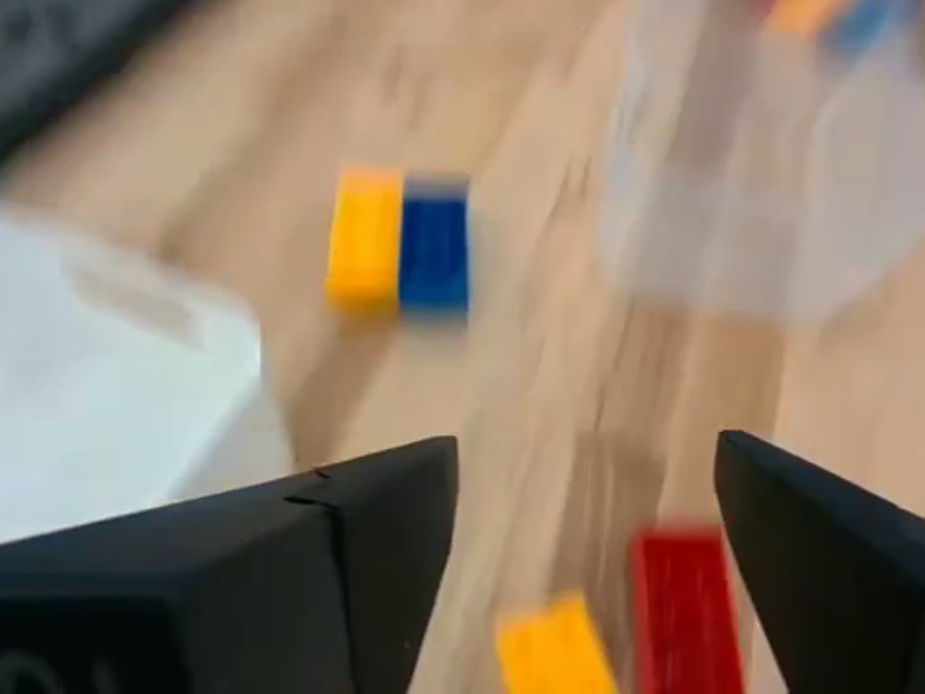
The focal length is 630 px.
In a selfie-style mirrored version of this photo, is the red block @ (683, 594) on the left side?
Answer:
yes
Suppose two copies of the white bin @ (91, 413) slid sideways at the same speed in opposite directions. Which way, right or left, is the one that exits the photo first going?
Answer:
left
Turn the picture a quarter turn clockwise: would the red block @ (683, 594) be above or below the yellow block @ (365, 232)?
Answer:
below
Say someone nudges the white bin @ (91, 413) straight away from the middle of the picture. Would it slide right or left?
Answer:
left
